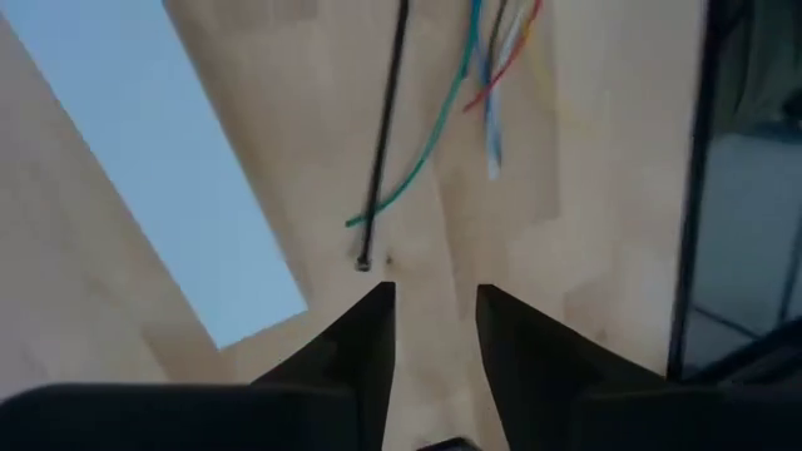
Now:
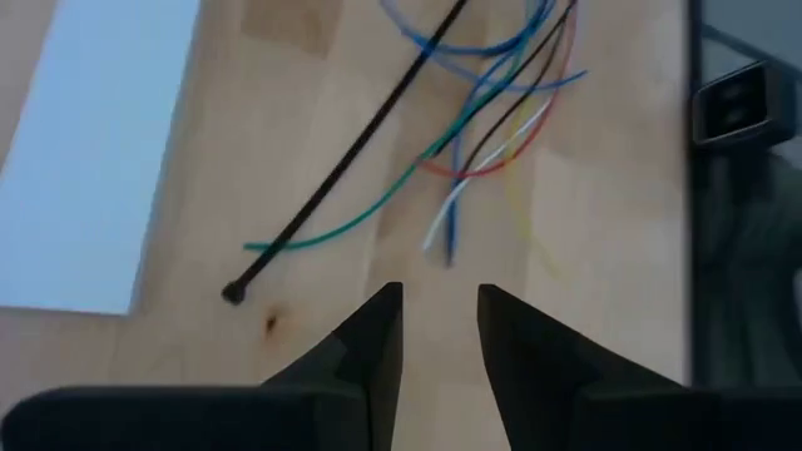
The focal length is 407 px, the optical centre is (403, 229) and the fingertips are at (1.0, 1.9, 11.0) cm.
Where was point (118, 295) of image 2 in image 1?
[288, 299]
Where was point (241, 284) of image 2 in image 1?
[365, 256]
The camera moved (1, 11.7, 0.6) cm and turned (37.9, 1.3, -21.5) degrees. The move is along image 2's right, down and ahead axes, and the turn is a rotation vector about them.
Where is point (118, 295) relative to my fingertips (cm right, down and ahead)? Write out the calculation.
Same point in image 1: (288, 299)
Lens distortion: small
Without the rotation = (288, 299) rotated by (-37.9, -1.3, 21.5) degrees = (141, 583)
Shift in y = 583 - 295 = 288 px
Pixels from centre = 583 - 229 = 354 px
Depth = (focal length * move down - pixels from centre * move ahead) / shift = (407 * 11.7 - 354 * 0.6) / 288 = (4761.9 - 212.4) / 288 = 4549.5 / 288 = 15.8 cm
Right of the camera = (x - centre x) * depth / focal length = (118 - 403) * 15.8 / 407 = -11.1 cm
Down from the camera = (y - centre y) * depth / focal length = (295 - 229) * 15.8 / 407 = 2.6 cm
From the fingertips = (right, down, depth) - fingertips = (-11.1, 2.6, 15.8) - (1.0, 1.9, 11.0) = (-12.1, 0.7, 4.8) cm
Would the fingertips close on that exact spot? no
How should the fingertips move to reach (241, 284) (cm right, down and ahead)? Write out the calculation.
Same point in image 1: (365, 256)
Lens distortion: small
Without the rotation = (365, 256) rotated by (-37.9, -1.3, 21.5) degrees = (270, 556)
Shift in y = 556 - 284 = 272 px
Pixels from centre = 556 - 229 = 327 px
Depth = (focal length * move down - pixels from centre * move ahead) / shift = (407 * 11.7 - 327 * 0.6) / 272 = (4761.9 - 196.2) / 272 = 4565.7 / 272 = 16.8 cm
Right of the camera = (x - centre x) * depth / focal length = (241 - 403) * 16.8 / 407 = -6.7 cm
Down from the camera = (y - centre y) * depth / focal length = (284 - 229) * 16.8 / 407 = 2.3 cm
From the fingertips = (right, down, depth) - fingertips = (-6.7, 2.3, 16.8) - (1.0, 1.9, 11.0) = (-7.7, 0.4, 5.8) cm
Would the fingertips close on that exact spot? no
